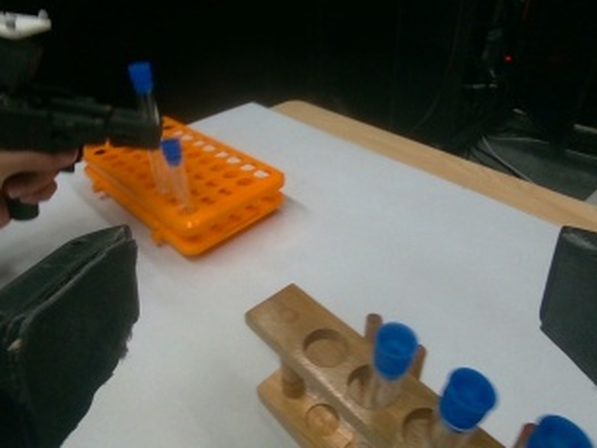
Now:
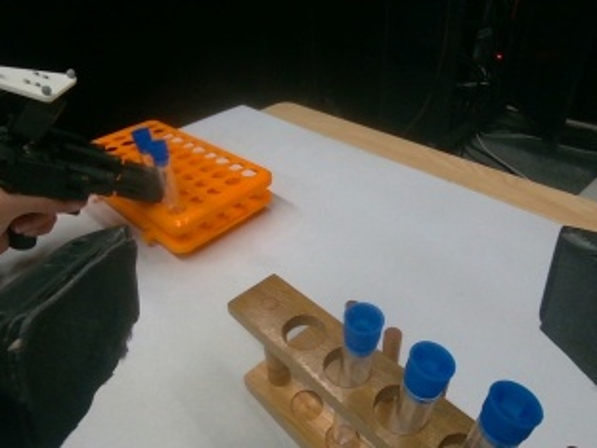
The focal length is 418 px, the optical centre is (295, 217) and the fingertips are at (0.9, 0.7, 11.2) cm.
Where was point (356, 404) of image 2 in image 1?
[382, 427]
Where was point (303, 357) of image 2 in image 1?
[325, 374]
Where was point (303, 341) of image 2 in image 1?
[323, 356]
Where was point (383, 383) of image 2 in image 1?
[411, 406]
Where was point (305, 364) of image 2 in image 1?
[328, 383]
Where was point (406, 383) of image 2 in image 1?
[441, 411]
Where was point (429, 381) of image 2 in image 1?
[467, 411]
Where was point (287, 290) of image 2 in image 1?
[307, 301]
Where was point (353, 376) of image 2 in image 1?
[377, 396]
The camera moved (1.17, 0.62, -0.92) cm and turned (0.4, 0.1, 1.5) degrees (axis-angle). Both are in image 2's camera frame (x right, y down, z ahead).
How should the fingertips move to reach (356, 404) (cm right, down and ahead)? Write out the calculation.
In image 1: (382, 427)
Lens distortion: small
With the camera's turn undone = (382, 427) rotated by (-0.4, -0.1, -1.5) degrees = (387, 428)
Disparity in x = 387 - 356 = 31 px
Pixels from centre = 387 - 295 = 92 px
Depth = (focal length * move right - pixels from centre * move ahead) / disparity = (418 * 1.17 - 92 * (-0.92)) / 31 = (489.06 - (-84.64)) / 31 = 573.7 / 31 = 18.5 cm
Right of the camera = (x - centre x) * depth / focal length = (356 - 295) * 18.5 / 418 = 2.7 cm
Down from the camera = (y - centre y) * depth / focal length = (404 - 217) * 18.5 / 418 = 8.3 cm
From the fingertips = (right, down, depth) - fingertips = (2.7, 8.3, 18.5) - (0.9, 0.7, 11.2) = (1.8, 7.6, 7.3) cm
Is that point where the fingertips would close? no
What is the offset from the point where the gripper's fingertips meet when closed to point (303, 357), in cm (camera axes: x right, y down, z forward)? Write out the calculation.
In image 1: (325, 374)
Lens distortion: small
With the camera's turn undone = (325, 374) rotated by (-0.4, -0.1, -1.5) degrees = (328, 376)
Disparity in x = 328 - 303 = 25 px
Pixels from centre = 328 - 295 = 33 px
Depth = (focal length * move right - pixels from centre * move ahead) / disparity = (418 * 1.17 - 33 * (-0.92)) / 25 = (489.06 - (-30.36)) / 25 = 519.42 / 25 = 20.8 cm
Right of the camera = (x - centre x) * depth / focal length = (303 - 295) * 20.8 / 418 = 0.4 cm
Down from the camera = (y - centre y) * depth / focal length = (357 - 217) * 20.8 / 418 = 7.0 cm
From the fingertips = (right, down, depth) - fingertips = (0.4, 7.0, 20.8) - (0.9, 0.7, 11.2) = (-0.5, 6.3, 9.6) cm
Is that point where the fingertips would close? no
